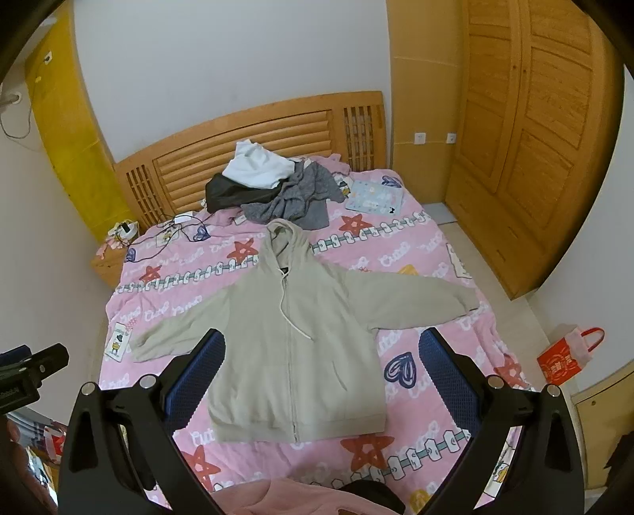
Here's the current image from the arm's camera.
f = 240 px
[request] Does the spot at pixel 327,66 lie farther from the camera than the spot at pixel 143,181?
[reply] no
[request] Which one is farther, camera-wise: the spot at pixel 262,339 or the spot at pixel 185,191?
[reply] the spot at pixel 185,191
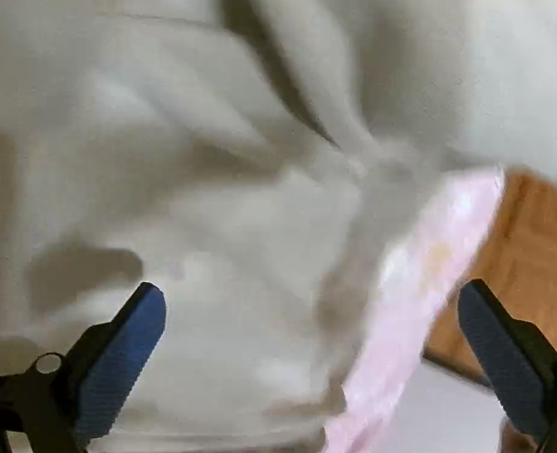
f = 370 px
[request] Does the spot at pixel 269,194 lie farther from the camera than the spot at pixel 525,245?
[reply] no
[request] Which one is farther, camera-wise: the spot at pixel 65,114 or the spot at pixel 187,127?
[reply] the spot at pixel 187,127
